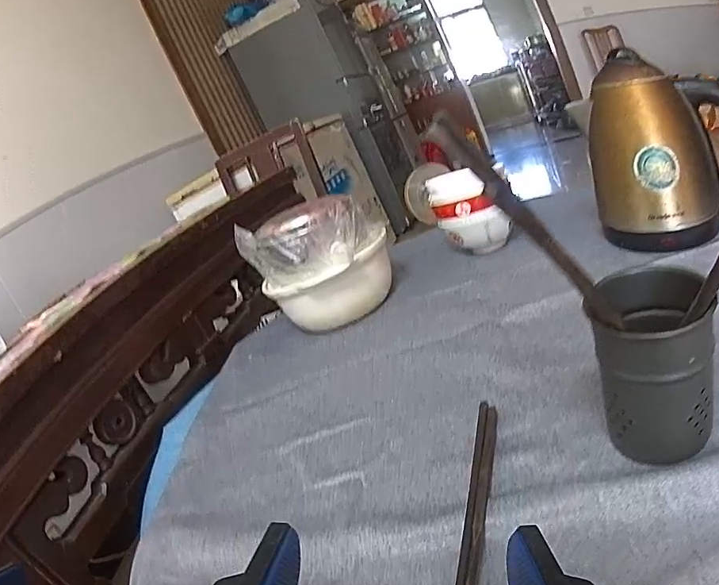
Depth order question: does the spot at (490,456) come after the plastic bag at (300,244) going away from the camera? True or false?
False.
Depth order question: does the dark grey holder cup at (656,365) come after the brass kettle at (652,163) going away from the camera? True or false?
False.
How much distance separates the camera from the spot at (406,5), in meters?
The camera sees the spot at (406,5) at a depth of 4.059 meters.
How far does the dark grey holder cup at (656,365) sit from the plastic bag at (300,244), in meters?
The segment joining the plastic bag at (300,244) and the dark grey holder cup at (656,365) has a length of 0.446 meters.
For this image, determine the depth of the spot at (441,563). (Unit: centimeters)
The spot at (441,563) sits 25.3 centimeters from the camera.
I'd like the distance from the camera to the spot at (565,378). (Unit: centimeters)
In this image, the depth of the spot at (565,378) is roughly 36.1 centimeters.
